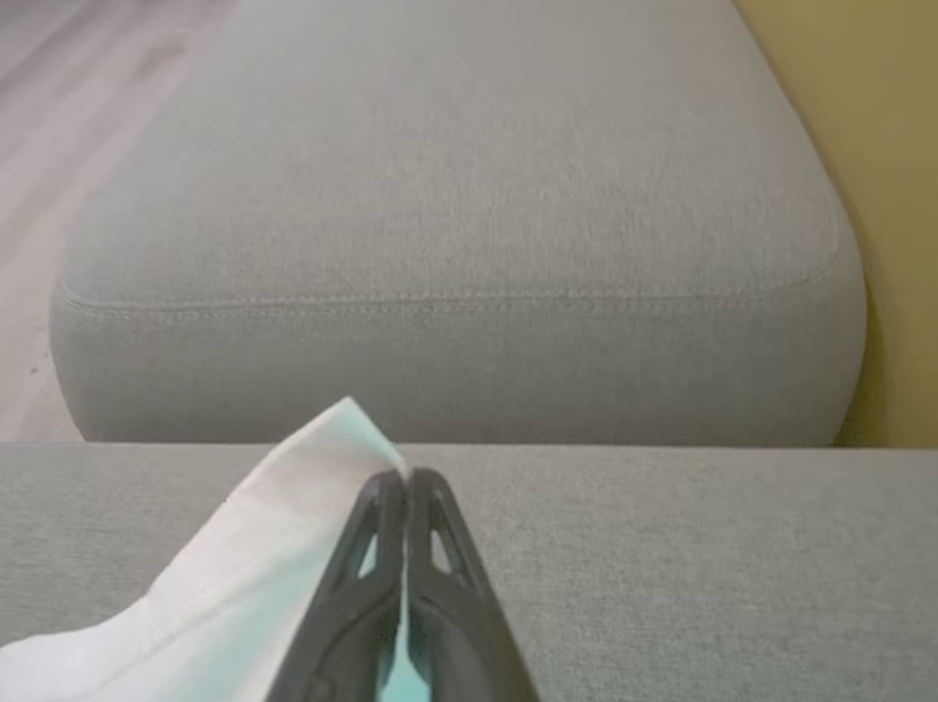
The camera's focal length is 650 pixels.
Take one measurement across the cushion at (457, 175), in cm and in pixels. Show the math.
Real size ≈ 50.8 cm
Edge pixels: (114, 173), (825, 178)
Size in the image = sqrt((825 - 114)^2 + (178 - 173)^2) = 711 px
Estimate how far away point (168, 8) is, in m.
1.934
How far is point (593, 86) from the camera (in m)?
0.483
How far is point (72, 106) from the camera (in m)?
1.549
